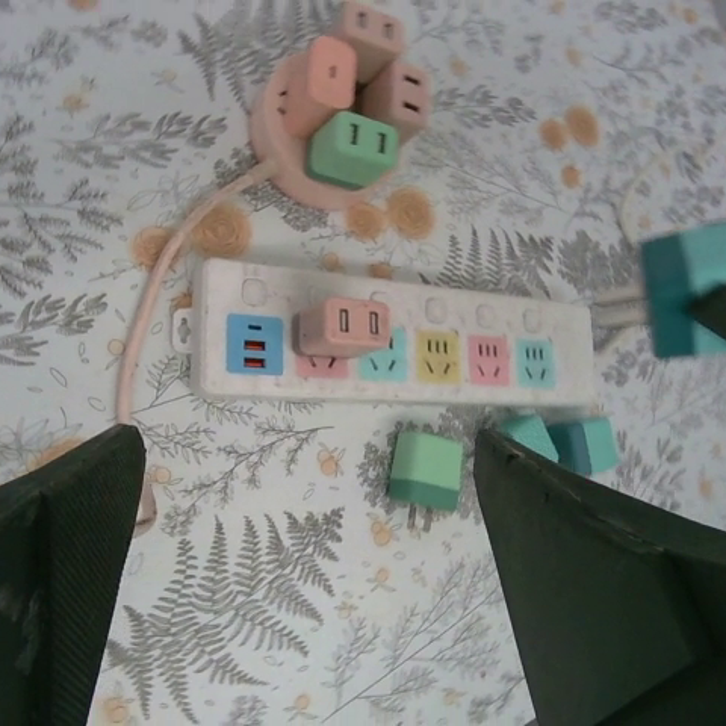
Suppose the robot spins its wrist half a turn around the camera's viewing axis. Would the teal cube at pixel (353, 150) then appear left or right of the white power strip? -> right
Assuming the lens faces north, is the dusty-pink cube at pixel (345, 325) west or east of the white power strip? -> west
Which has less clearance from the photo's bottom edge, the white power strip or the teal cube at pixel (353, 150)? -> the white power strip
